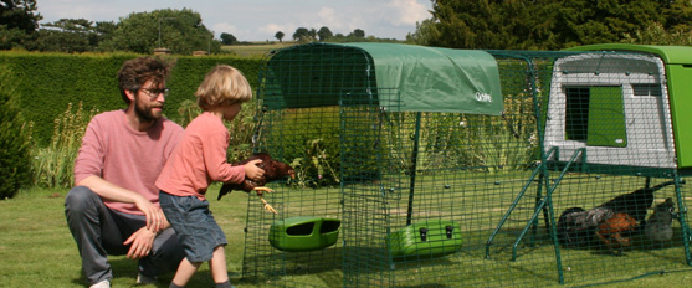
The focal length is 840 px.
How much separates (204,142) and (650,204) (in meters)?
4.42

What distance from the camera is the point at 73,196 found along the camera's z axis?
5752 mm

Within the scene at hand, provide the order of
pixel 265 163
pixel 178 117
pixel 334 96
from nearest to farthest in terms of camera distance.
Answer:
1. pixel 265 163
2. pixel 334 96
3. pixel 178 117

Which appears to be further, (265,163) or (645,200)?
(645,200)

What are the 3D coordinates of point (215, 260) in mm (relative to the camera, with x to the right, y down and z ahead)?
(-863, 768, 5502)

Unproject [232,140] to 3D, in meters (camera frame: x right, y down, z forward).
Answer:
(-2.00, -0.05, 14.75)

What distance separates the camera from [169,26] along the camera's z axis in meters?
67.5

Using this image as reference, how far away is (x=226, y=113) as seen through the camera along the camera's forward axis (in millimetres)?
5558

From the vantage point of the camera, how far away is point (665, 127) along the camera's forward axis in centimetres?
697

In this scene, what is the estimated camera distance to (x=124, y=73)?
19.1 feet

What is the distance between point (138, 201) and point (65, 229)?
4077 mm

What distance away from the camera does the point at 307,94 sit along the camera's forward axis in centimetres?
667

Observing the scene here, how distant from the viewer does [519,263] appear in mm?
7207

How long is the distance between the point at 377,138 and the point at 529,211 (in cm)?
383

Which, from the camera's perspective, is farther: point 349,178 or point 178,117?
point 178,117

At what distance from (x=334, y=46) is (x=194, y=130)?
3.73 ft

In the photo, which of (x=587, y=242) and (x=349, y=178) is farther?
(x=587, y=242)

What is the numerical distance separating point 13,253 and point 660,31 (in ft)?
60.8

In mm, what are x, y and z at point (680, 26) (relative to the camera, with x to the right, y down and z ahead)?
(11332, -3977, 28574)

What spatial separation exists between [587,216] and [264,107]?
3.06 m

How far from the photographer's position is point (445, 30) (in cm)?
3890

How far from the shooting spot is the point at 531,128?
821 centimetres

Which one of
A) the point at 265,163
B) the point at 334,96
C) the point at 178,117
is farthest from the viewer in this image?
the point at 178,117
